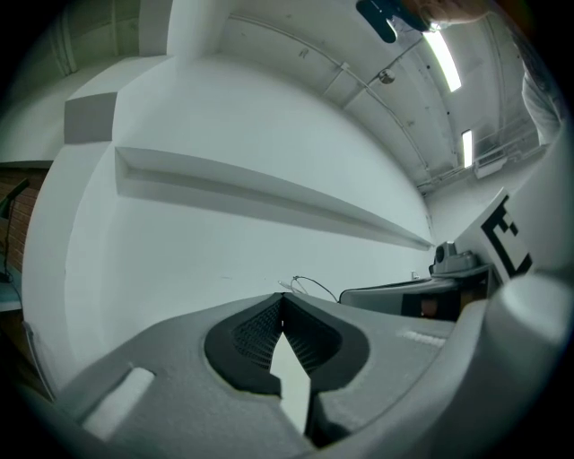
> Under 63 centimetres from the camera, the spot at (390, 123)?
nope
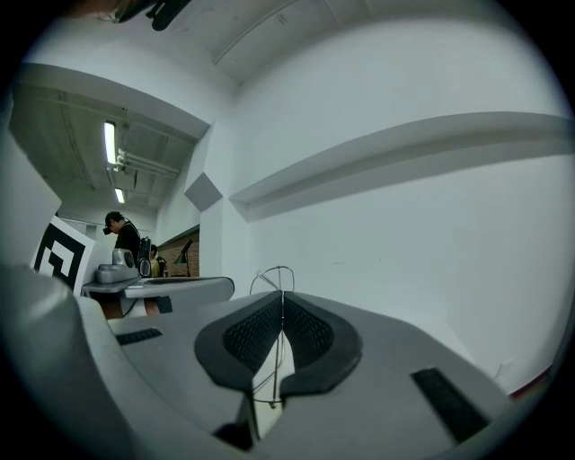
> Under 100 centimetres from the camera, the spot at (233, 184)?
yep
